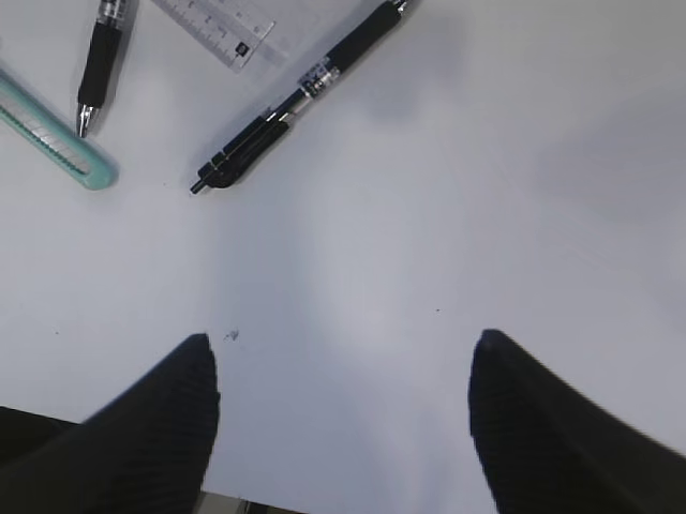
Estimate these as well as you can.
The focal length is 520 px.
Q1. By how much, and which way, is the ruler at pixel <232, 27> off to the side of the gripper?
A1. left: 4.5 cm

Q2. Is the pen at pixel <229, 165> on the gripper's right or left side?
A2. left

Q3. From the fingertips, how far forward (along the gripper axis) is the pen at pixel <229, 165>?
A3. 15.1 cm

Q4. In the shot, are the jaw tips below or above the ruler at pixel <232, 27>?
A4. below

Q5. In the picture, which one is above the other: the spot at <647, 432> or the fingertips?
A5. the fingertips

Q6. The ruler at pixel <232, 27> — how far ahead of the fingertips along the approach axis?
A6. 15.5 cm

